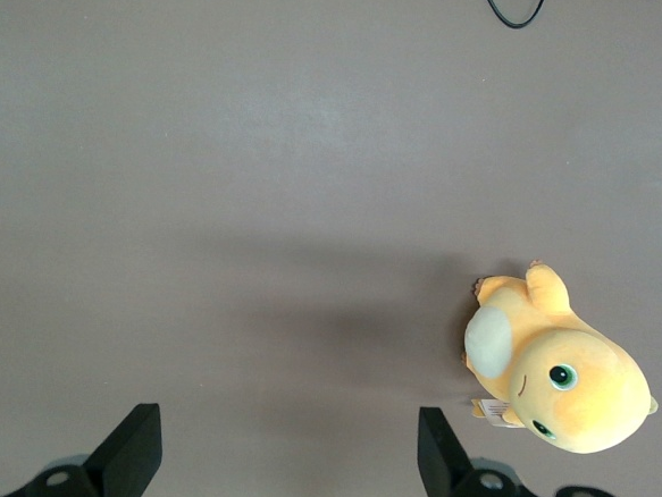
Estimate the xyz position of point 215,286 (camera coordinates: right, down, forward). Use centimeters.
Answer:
(-15.0, 5.0, 58.3)

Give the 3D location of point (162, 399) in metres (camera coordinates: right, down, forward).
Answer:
(-0.240, 0.217, 0.642)

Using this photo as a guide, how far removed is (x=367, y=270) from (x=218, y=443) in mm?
319

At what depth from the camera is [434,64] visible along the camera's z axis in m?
0.54

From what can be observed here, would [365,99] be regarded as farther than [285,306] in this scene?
No

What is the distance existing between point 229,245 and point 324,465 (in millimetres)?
339

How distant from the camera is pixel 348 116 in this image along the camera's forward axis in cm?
54.5

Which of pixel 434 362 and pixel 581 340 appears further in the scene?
pixel 434 362

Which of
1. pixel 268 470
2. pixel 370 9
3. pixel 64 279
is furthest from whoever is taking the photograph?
pixel 268 470

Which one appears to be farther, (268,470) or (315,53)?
(268,470)

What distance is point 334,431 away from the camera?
62.7 centimetres

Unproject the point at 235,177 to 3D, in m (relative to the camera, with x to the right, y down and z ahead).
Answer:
(-0.118, -0.088, 0.556)

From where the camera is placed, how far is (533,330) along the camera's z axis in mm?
468

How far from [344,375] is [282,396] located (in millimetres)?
91

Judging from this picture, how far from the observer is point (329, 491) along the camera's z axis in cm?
64.3

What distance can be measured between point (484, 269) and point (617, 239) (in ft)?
0.55

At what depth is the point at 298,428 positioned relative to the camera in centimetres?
62.5

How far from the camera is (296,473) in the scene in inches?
25.08

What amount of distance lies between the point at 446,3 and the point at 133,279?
50.8 centimetres

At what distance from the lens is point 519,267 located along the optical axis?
0.58 m

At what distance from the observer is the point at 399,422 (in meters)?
0.63

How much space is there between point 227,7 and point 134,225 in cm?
28.3

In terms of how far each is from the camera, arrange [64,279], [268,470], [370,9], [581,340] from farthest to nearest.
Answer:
[268,470]
[64,279]
[370,9]
[581,340]
